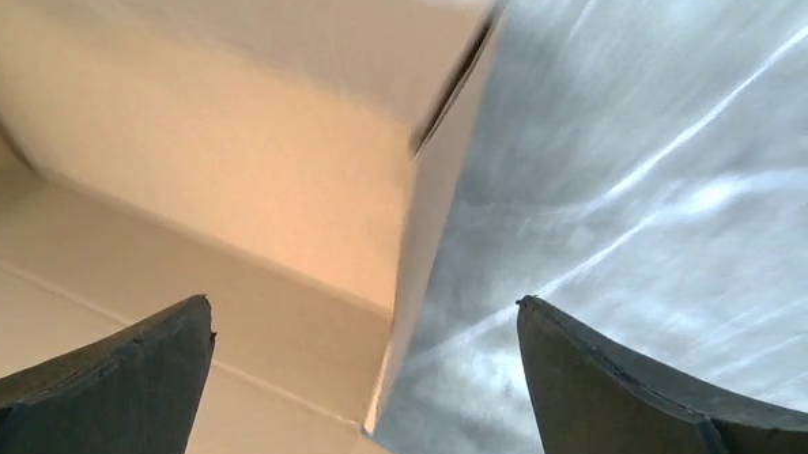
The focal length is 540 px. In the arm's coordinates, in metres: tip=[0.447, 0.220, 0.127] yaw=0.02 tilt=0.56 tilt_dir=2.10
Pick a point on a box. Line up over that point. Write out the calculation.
Box: pixel (211, 165)
Where the gripper would land: (446, 192)
Offset right in the image ≈ -0.106 m
Offset up in the image ≈ 0.012 m
Image right, in the arm's axes = (cos(yaw), sin(yaw)) = (cos(0.02), sin(0.02)) = (1.000, 0.020)
Image up, in the arm's axes = (-sin(yaw), cos(yaw)) = (-0.020, 1.000)
Move = offset right × image right + offset up × image up = -0.106 × (1.000, 0.020) + 0.012 × (-0.020, 1.000) = (-0.106, 0.010) m
Target = tip + move = (0.447, 0.220) + (-0.106, 0.010) = (0.341, 0.230) m
Length of the move = √((-0.106)² + 0.010²) = 0.106 m
Lined up before the move (within 0.02 m)? 0.106 ≥ 0.02, so no
